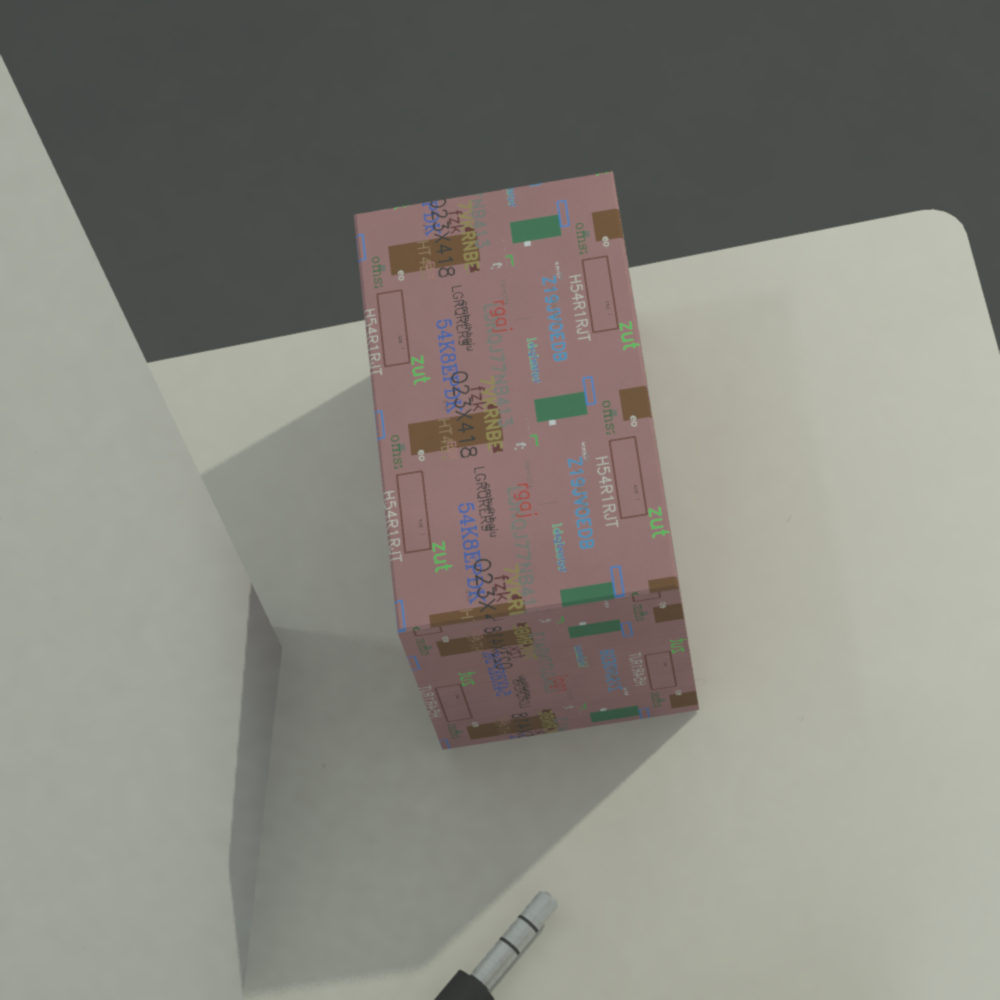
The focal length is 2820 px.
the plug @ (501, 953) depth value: 72 cm
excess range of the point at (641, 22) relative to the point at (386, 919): 124 cm
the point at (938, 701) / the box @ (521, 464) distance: 13 cm
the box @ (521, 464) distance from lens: 71 cm
